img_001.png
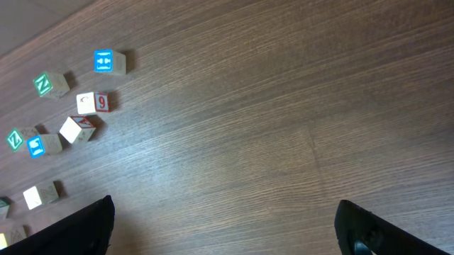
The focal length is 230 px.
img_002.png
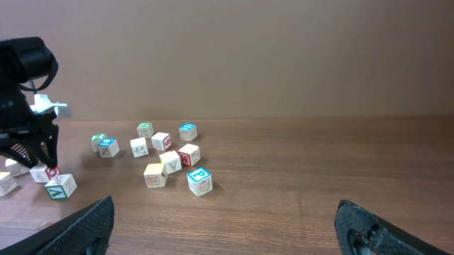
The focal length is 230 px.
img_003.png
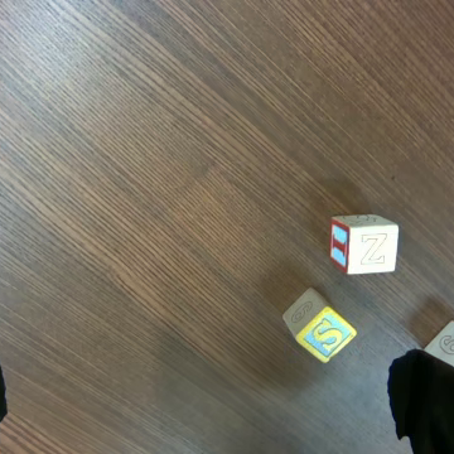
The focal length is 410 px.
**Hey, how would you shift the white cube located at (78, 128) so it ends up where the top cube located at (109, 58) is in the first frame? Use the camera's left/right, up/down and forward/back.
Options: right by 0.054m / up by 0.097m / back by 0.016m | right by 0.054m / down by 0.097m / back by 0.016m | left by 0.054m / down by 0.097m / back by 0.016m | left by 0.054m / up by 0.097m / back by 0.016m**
right by 0.054m / up by 0.097m / back by 0.016m

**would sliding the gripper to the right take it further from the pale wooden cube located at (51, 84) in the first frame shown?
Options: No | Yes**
Yes

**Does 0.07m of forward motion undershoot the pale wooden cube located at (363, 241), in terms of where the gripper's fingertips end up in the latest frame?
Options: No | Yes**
Yes

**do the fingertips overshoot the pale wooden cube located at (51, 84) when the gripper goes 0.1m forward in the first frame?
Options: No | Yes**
No

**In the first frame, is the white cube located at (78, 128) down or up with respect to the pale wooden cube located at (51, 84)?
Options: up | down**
down

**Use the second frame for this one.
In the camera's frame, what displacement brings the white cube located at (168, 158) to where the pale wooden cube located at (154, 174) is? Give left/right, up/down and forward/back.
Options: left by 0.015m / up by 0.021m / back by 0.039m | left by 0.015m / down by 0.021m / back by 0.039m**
left by 0.015m / down by 0.021m / back by 0.039m

